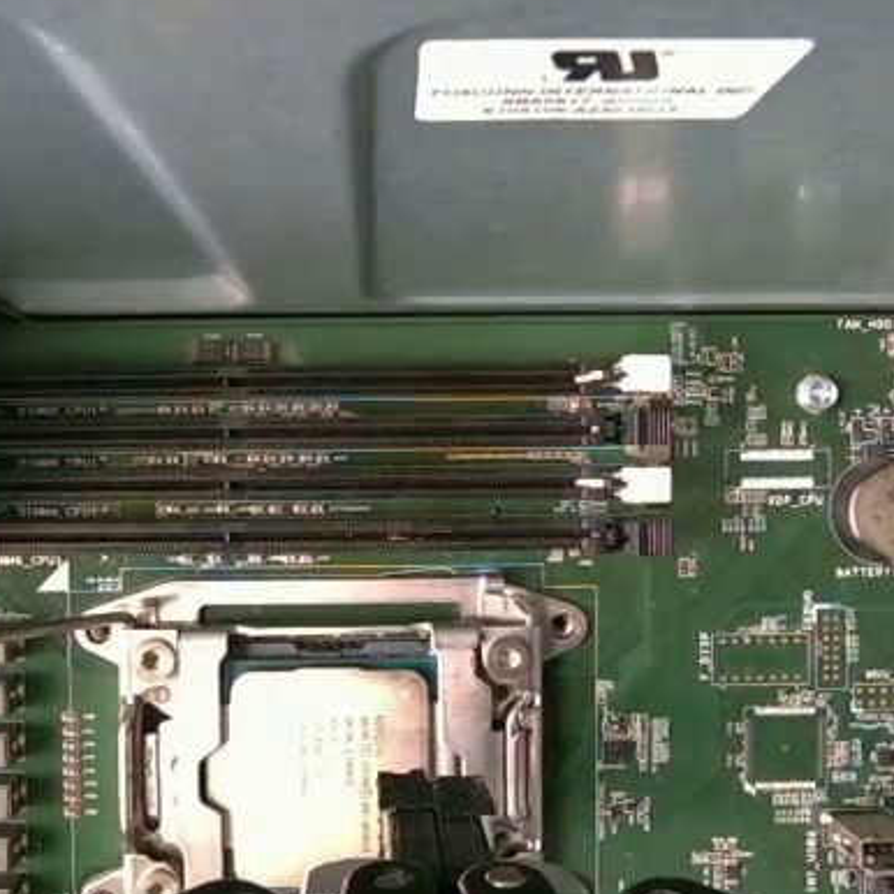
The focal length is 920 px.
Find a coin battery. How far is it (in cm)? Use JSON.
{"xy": [888, 510], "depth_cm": 18.0}
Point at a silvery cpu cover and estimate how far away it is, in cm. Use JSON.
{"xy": [174, 758], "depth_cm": 17.8}
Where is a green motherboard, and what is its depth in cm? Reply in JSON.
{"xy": [726, 656], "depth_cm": 18.6}
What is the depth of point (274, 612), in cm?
18.5
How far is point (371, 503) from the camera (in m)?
0.184
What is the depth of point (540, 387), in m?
0.183
